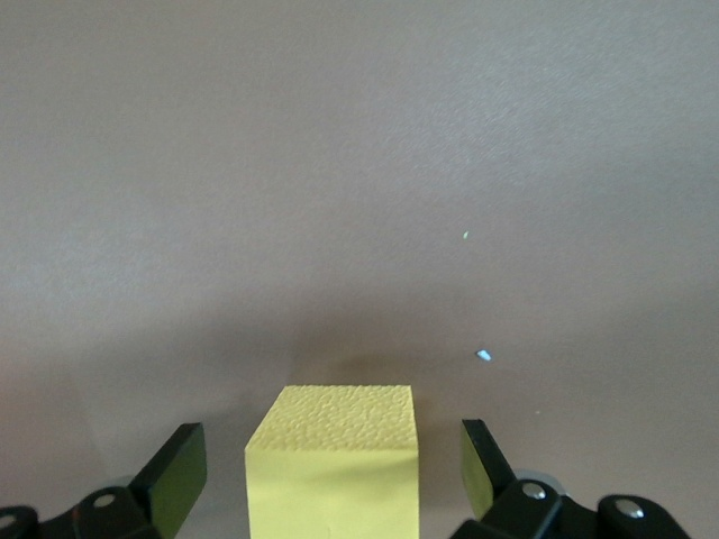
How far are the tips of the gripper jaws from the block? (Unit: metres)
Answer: 0.017 meters
